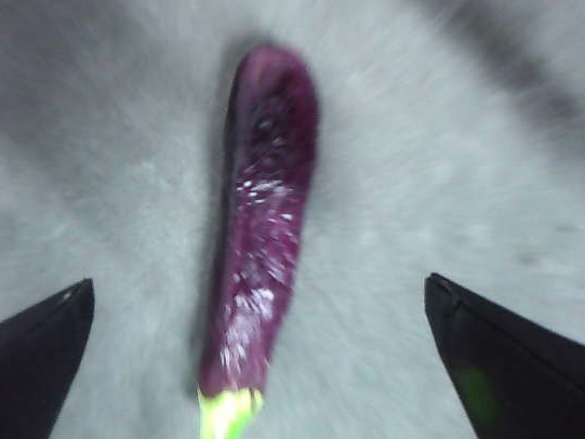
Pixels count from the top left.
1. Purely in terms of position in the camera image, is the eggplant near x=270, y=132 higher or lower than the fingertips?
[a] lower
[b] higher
b
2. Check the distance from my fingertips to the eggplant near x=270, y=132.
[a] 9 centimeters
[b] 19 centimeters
a
